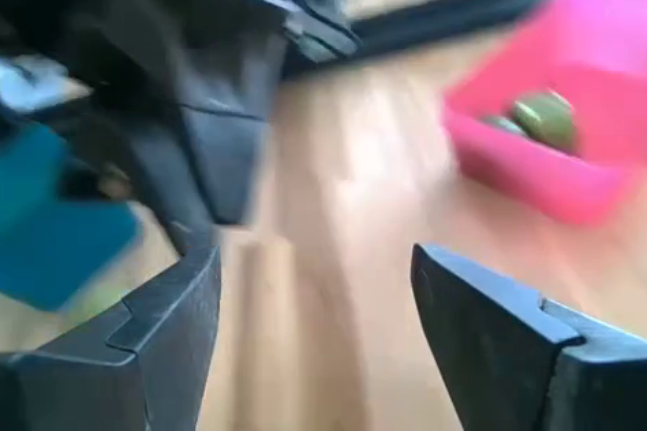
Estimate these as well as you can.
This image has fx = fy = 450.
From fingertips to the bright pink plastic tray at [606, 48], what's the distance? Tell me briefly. roughly 401 mm
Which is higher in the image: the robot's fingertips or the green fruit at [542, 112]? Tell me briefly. The green fruit at [542, 112] is higher in the image.
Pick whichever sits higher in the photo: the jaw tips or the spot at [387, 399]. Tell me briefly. In the photo, the jaw tips appear higher than the spot at [387, 399].
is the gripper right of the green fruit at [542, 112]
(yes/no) no
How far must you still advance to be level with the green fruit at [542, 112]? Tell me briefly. About 224 mm.
